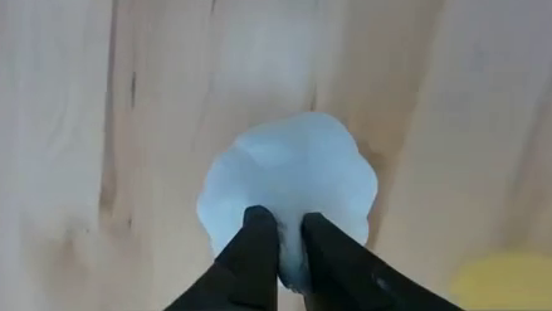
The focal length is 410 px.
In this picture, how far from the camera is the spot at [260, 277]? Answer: ~6.9cm
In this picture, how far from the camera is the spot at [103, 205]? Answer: ~19.6cm
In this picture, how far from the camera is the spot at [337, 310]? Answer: ~6.9cm
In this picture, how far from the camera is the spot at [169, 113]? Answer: ~18.1cm
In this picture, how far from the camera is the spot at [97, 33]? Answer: ~17.7cm
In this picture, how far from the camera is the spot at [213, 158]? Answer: ~18.2cm
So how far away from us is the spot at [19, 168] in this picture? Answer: ~19.9cm
